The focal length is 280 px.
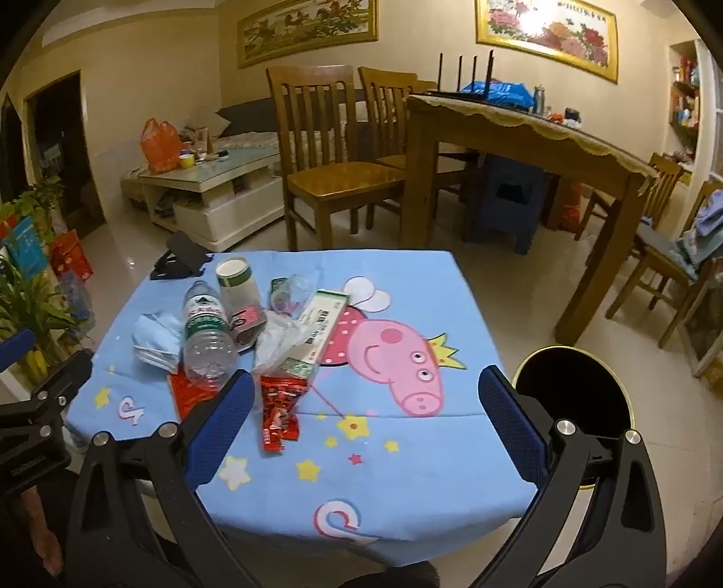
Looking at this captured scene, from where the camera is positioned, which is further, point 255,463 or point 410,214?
point 410,214

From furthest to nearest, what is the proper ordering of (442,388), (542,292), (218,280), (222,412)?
(542,292) → (218,280) → (442,388) → (222,412)

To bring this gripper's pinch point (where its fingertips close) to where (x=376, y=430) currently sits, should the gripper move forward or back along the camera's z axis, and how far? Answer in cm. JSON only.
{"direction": "forward", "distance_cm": 12.2}

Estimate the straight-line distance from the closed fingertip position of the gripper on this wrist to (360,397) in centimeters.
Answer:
17.5

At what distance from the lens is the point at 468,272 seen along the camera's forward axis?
128.9 centimetres

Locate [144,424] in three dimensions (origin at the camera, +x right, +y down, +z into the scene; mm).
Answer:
(-271, 163, 230)

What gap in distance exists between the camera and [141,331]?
10.77 inches

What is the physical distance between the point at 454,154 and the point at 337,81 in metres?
0.82

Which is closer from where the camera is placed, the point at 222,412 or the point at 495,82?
the point at 222,412

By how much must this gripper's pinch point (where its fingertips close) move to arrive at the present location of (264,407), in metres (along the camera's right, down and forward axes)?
(-0.099, 0.076, 0.111)

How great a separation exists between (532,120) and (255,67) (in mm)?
3256

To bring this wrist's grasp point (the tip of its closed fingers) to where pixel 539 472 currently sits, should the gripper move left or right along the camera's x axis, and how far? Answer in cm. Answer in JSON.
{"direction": "right", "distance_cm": 4.7}

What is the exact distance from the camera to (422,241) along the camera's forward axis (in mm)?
1009

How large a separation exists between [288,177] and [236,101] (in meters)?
2.86

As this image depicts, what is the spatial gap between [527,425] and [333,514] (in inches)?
8.01

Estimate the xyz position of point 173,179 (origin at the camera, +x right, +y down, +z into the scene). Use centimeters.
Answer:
(-109.3, -63.2, 121.1)

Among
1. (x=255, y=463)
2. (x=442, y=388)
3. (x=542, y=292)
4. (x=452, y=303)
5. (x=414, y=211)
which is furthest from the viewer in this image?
(x=542, y=292)

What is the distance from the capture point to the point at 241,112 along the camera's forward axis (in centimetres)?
253.1

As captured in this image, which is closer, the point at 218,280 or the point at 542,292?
the point at 218,280

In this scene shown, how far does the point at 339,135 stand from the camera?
3.807 feet

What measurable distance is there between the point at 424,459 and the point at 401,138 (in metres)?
1.53

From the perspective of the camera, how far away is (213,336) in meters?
0.26

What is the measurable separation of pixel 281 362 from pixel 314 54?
2.99 metres

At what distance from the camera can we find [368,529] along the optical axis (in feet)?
0.56

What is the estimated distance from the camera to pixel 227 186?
4.193ft

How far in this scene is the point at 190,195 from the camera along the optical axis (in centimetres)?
140.6

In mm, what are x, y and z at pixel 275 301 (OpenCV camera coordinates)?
(-128, 14, 382)
